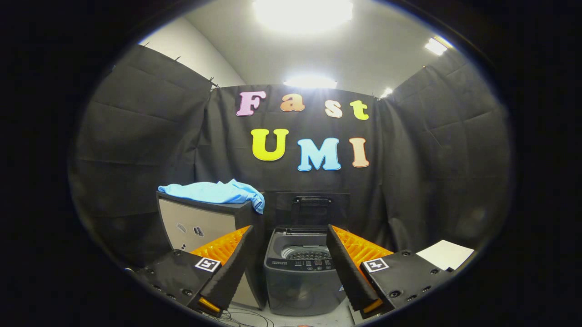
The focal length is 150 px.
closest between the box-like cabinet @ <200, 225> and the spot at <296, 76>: box-like cabinet @ <200, 225>
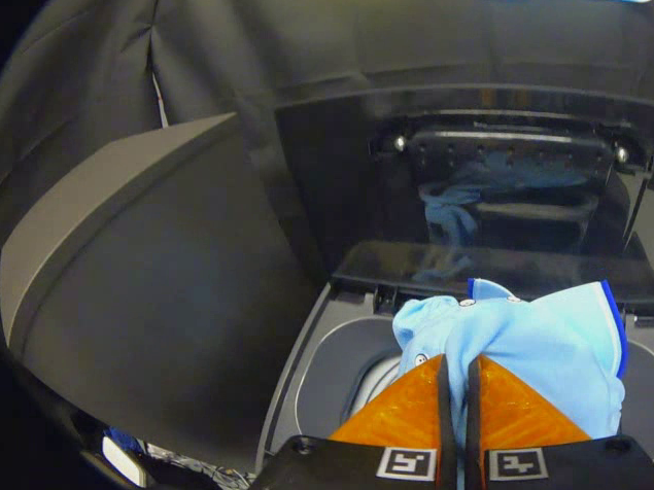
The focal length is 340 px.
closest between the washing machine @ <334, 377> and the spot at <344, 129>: spot at <344, 129>
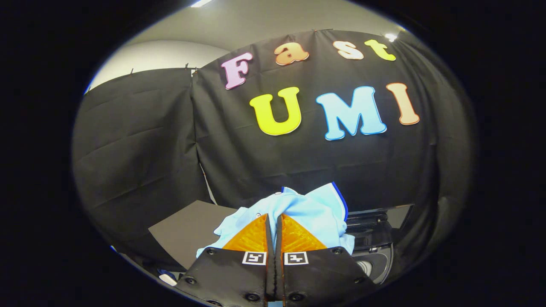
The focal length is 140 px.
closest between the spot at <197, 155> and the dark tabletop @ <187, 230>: dark tabletop @ <187, 230>
